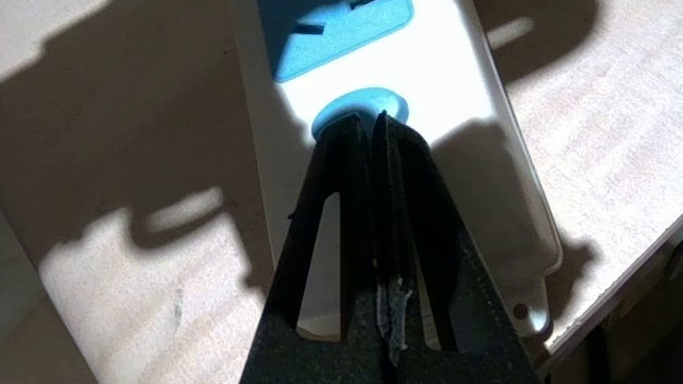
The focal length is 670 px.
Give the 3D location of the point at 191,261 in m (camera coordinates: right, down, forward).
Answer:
(-0.042, 0.019, 0.185)

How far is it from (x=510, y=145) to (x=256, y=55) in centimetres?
5.9

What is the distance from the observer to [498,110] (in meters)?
0.13

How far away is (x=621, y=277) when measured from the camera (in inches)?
5.75

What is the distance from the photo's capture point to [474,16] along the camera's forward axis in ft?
0.44

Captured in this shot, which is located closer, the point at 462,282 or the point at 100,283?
the point at 462,282

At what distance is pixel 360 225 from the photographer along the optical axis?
98 millimetres

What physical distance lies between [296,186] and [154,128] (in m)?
0.08

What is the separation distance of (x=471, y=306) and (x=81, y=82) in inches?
6.46

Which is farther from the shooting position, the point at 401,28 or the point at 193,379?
the point at 193,379

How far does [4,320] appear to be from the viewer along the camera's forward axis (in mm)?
1092

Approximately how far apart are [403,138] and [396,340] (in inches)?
1.54

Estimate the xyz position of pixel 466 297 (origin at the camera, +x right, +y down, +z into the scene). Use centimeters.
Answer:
(1.6, 1.4, 8.9)

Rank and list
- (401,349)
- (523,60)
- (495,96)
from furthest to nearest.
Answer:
(523,60) > (495,96) > (401,349)

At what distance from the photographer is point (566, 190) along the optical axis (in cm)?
15.5

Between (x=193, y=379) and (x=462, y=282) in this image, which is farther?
(x=193, y=379)

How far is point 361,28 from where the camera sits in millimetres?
138

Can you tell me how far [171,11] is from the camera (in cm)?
20.2

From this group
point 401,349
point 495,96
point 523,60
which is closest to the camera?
point 401,349

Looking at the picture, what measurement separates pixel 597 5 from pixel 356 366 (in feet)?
0.40

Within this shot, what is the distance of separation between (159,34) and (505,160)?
0.405 feet

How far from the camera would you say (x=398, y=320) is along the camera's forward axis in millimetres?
87

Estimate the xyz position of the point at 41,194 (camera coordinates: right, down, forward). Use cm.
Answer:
(-9.7, 0.1, 20.9)
